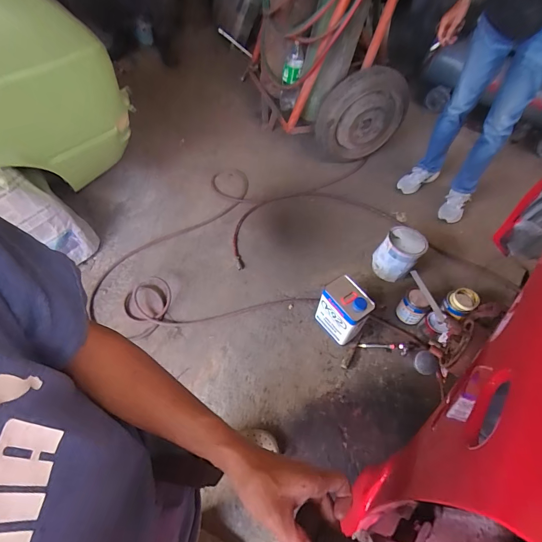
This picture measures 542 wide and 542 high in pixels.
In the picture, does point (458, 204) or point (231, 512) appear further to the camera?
point (458, 204)

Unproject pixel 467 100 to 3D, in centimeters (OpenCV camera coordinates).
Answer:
(84.3, -73.0, 142.8)

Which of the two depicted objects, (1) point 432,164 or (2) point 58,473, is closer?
(2) point 58,473

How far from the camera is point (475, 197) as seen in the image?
6.262 feet

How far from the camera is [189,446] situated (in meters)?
0.333

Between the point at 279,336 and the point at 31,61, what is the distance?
4.280 ft

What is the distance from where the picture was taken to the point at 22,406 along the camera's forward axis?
209 millimetres

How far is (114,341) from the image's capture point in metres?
0.354

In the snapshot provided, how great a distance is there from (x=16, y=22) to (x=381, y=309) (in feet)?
5.497

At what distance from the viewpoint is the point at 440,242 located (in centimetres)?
175.0

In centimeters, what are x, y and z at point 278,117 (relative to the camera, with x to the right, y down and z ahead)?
(4.8, -93.2, 202.1)

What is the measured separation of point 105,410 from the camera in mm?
337

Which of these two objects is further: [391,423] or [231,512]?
[391,423]

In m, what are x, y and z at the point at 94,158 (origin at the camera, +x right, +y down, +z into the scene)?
(-0.725, -0.461, 1.367)

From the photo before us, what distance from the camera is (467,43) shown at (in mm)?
1918

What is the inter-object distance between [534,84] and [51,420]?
170.2cm

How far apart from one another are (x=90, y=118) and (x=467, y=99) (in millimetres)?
1529

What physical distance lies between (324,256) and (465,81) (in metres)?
0.919

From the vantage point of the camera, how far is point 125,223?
172.7 centimetres

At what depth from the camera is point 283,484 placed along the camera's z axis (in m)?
0.304

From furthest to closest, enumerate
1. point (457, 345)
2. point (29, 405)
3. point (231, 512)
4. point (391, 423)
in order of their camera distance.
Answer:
1. point (391, 423)
2. point (231, 512)
3. point (457, 345)
4. point (29, 405)

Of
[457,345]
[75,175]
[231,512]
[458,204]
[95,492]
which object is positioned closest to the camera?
[95,492]

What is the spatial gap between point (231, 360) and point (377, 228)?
96.9 centimetres
